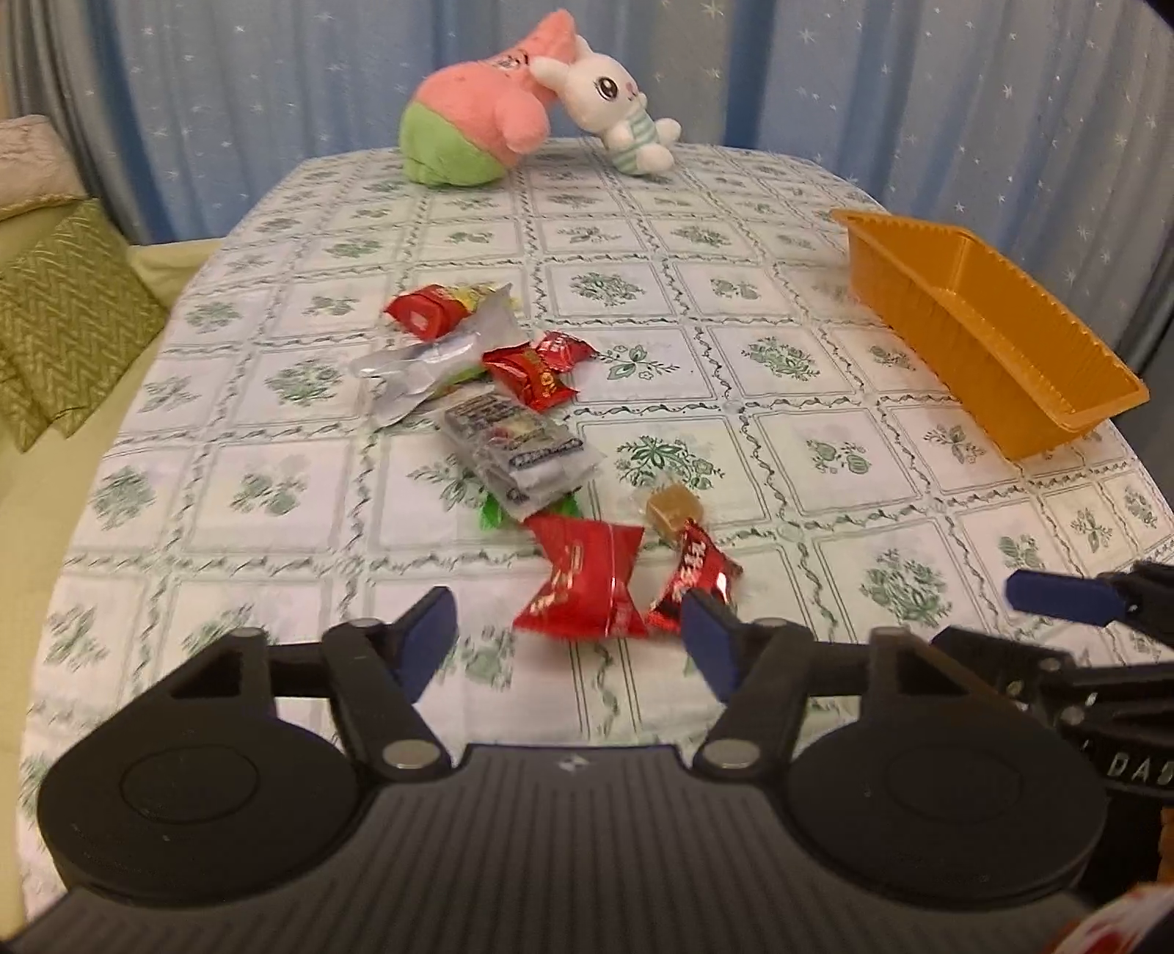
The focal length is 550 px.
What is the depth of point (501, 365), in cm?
28.4
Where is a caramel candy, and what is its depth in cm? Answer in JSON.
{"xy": [672, 508], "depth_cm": 23.2}
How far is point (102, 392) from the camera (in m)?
0.75
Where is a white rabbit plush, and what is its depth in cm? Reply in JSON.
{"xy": [617, 96], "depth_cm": 47.9}
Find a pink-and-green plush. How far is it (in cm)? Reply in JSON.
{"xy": [478, 125], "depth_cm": 43.7}
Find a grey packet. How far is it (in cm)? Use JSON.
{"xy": [522, 445], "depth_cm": 22.4}
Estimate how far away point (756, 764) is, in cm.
5.7
